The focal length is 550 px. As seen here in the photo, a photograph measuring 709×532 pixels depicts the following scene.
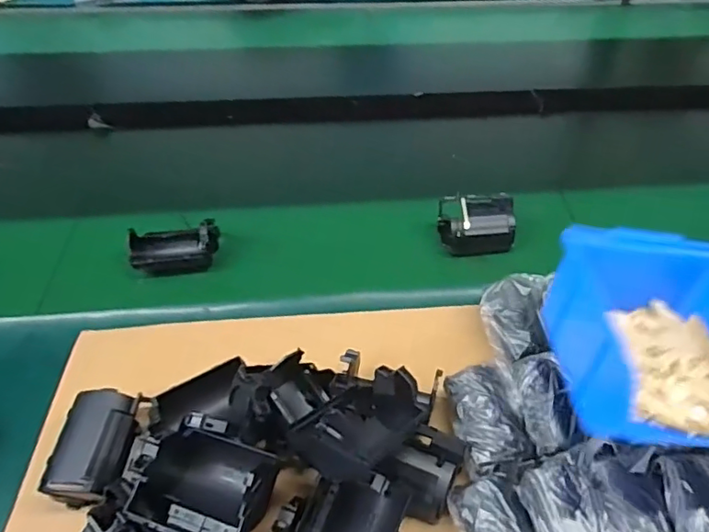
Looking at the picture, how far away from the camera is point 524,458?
0.357m

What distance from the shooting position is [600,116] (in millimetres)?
1047

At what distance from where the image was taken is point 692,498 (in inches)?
12.66

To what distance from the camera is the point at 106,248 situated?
1.767 ft

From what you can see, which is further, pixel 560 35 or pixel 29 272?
pixel 560 35

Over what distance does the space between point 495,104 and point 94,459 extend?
1.933 feet

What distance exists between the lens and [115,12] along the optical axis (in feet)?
3.049

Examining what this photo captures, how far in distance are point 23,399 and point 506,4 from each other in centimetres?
88.4

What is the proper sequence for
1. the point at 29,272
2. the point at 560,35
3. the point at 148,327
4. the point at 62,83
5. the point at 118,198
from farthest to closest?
the point at 62,83, the point at 560,35, the point at 118,198, the point at 29,272, the point at 148,327

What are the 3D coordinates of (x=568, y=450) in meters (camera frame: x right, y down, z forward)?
(0.137, 0.116, 0.340)

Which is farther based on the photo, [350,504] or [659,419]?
[350,504]

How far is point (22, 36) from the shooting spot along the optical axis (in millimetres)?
1004

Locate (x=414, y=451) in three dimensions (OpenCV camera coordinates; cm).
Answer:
(3.9, 11.5, 34.8)

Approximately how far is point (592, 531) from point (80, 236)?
492 mm

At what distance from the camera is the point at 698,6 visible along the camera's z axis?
0.934 meters

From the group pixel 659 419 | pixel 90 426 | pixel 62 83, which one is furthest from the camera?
pixel 62 83

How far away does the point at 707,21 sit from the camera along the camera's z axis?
0.961 metres

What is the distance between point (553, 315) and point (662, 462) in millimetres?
116

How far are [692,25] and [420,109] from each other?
657mm

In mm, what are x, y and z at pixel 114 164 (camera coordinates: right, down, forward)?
(-295, -130, 735)

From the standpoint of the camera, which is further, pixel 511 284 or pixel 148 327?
pixel 148 327

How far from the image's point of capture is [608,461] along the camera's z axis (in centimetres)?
33.3

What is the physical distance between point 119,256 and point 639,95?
897 millimetres
